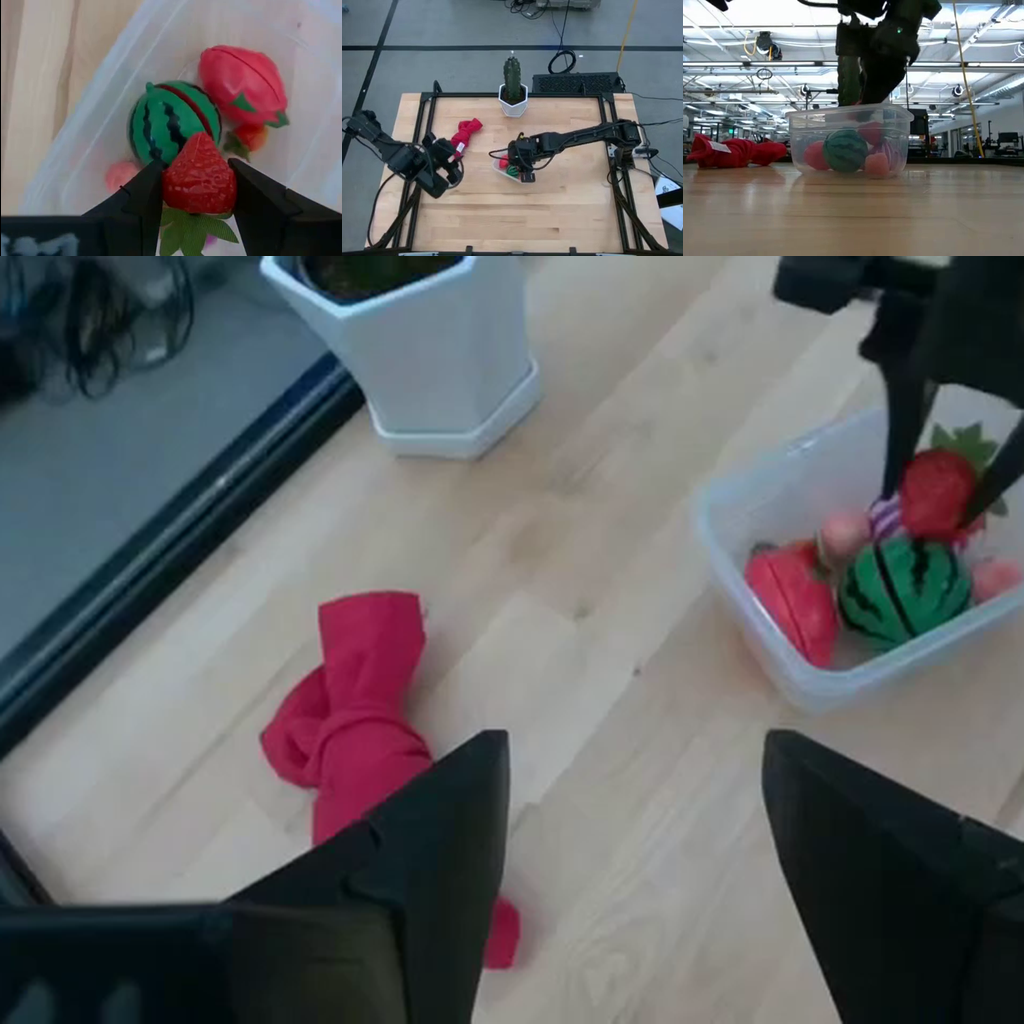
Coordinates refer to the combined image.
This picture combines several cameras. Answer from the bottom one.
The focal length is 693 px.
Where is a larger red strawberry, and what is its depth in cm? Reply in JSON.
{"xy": [937, 487], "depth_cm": 30.1}
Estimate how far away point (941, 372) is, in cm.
22.0
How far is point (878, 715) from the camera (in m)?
0.360
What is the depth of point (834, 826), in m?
0.082
